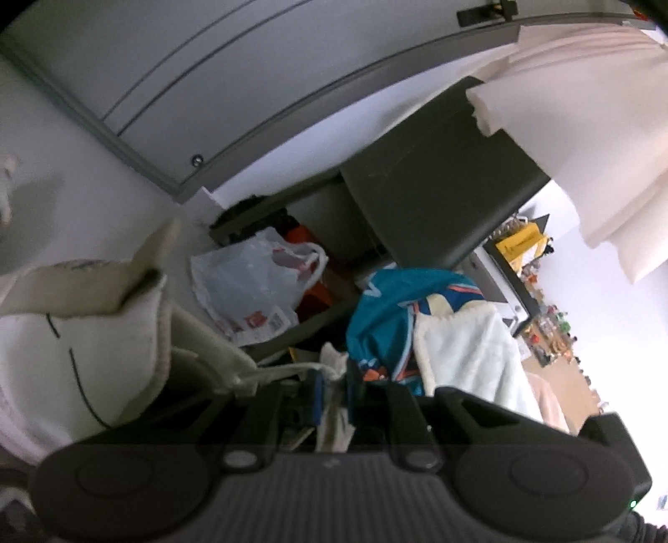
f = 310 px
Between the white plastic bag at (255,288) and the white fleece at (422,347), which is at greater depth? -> The white plastic bag, it's more distant.
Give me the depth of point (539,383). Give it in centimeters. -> Roughly 51.7 centimeters from the viewpoint.
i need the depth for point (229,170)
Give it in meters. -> 0.635 meters from the camera.
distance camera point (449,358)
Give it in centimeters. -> I'd say 37.1 centimeters.
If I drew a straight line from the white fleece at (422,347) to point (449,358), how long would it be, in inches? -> Roughly 1.5 inches.
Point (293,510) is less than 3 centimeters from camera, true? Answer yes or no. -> No
